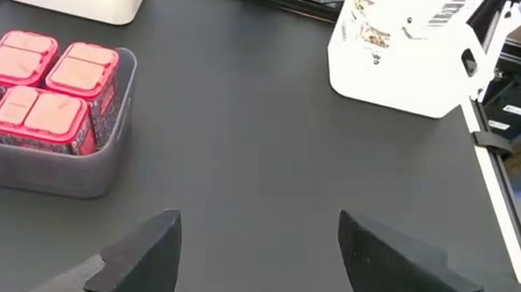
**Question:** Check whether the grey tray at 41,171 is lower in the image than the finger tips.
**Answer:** No.

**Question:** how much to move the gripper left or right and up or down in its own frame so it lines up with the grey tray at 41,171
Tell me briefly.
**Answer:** You'd move 7 inches to the left and 2 inches down.

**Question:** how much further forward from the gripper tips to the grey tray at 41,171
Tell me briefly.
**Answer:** It's 7 inches.

